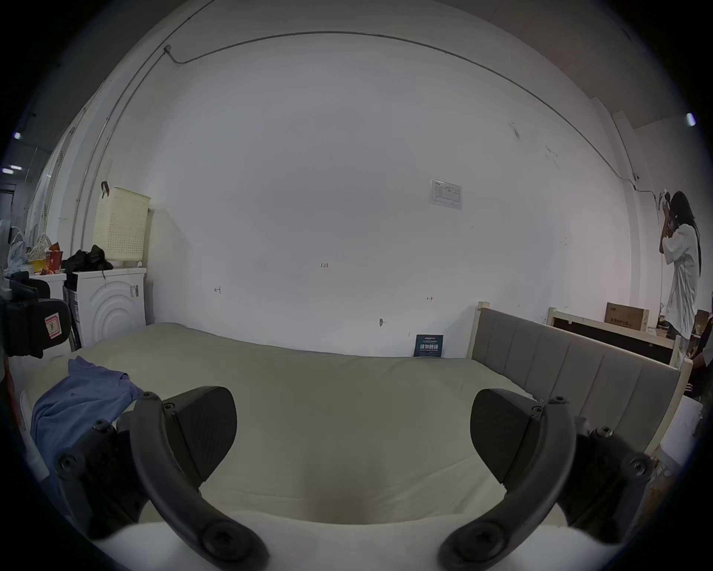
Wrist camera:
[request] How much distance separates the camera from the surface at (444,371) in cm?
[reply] 91.8 centimetres or so.
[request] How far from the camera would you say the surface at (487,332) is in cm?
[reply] Its depth is about 100.1 centimetres.
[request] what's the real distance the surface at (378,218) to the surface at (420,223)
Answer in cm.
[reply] About 24.6 centimetres.
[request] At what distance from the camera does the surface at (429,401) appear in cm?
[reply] About 65.9 centimetres.
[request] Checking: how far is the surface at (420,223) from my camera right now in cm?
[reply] Around 113.1 centimetres.
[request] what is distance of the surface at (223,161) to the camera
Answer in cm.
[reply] That's 101.7 centimetres.
